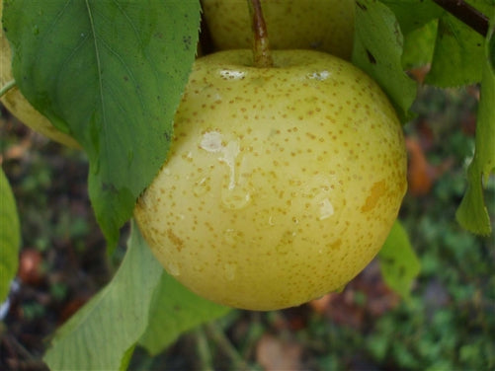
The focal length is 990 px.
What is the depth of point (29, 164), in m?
0.768
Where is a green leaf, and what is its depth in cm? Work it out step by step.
Position in the image: (176, 314)
Edges: (139, 340), (201, 297)
Apparent size = √((201 − 139)² + (340 − 297)²) = 75 px
Actual size ≈ 3.0 cm
Distance = focal length × actual size / apparent size = 990 × 3.0 / 75 = 39.6 cm
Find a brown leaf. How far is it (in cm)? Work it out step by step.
Position in the image: (418, 169)
Edges: (412, 138), (422, 194)
Apparent size = √((422 − 412)² + (194 − 138)²) = 57 px
Actual size ≈ 4.4 cm
Distance = focal length × actual size / apparent size = 990 × 4.4 / 57 = 76.4 cm
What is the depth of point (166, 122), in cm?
28.2
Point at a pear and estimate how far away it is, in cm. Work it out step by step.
Position in the image: (275, 179)
Edges: (184, 283), (366, 76)
Apparent size = √((366 − 184)² + (283 − 76)²) = 276 px
Actual size ≈ 8.1 cm
Distance = focal length × actual size / apparent size = 990 × 8.1 / 276 = 29.1 cm
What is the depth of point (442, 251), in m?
0.725
